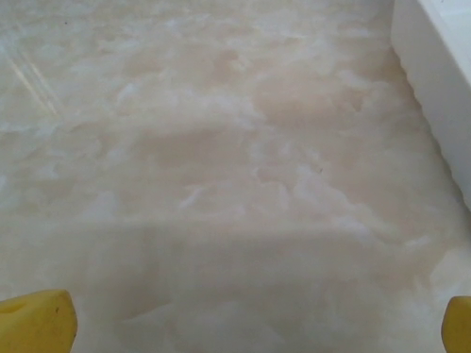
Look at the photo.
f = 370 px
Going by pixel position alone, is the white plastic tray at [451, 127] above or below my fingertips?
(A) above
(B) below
(A) above
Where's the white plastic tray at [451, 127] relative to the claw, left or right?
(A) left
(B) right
(B) right
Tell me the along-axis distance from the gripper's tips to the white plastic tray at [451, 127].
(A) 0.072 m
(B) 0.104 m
(B) 0.104 m
